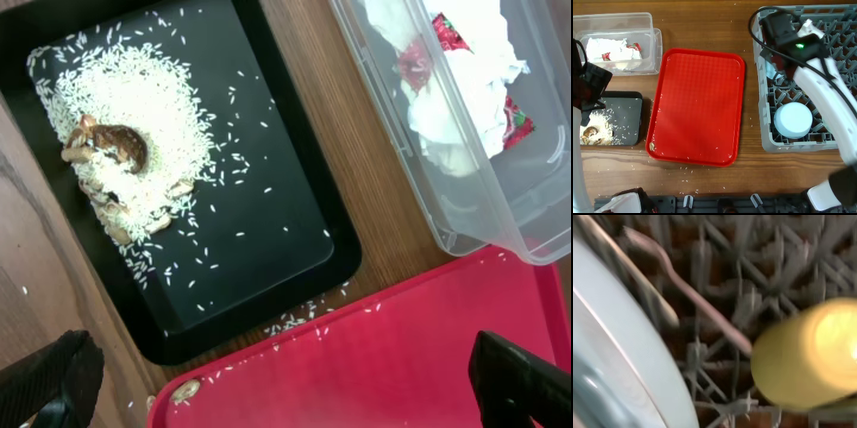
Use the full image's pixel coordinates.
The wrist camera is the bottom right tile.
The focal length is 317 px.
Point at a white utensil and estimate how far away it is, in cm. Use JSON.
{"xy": [683, 282], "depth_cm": 28.6}
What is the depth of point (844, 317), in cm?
19.0
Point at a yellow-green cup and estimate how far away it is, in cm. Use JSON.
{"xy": [823, 354], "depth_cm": 18.7}
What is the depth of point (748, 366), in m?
0.279
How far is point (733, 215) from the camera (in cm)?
31.3
